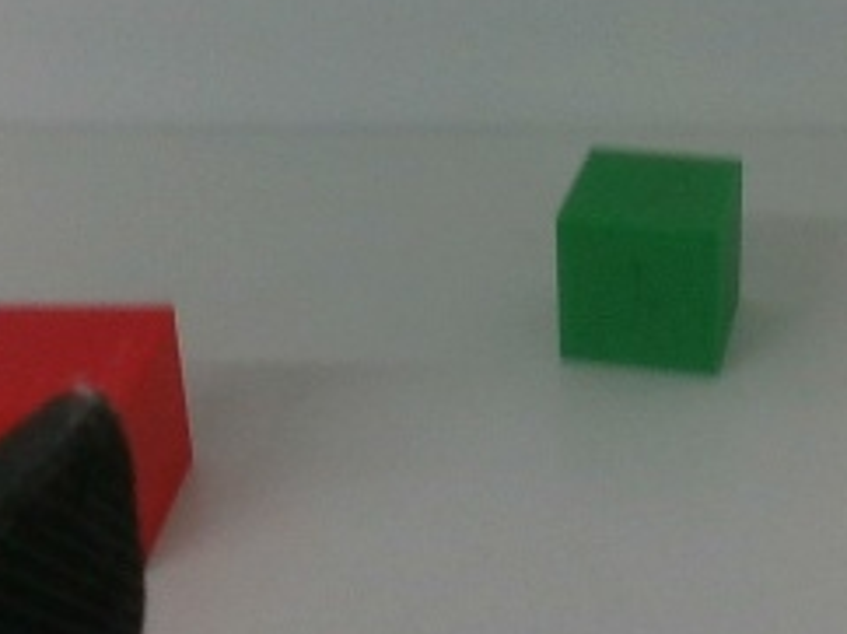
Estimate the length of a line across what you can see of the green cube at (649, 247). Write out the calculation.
True size: about 6.9 cm
Edges: (649, 152), (649, 369)
Size in the image = 369 - 152 = 217 px
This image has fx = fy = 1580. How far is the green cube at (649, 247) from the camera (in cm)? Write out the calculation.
Distance = focal length * true size / size in the image = 1580 * 6.9 / 217 = 50.2 cm
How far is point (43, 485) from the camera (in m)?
0.099
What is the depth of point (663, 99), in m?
0.652
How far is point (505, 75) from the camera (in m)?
0.652
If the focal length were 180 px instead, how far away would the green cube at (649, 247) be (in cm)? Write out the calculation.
Distance = focal length * true size / size in the image = 180 * 6.9 / 217 = 5.7 cm
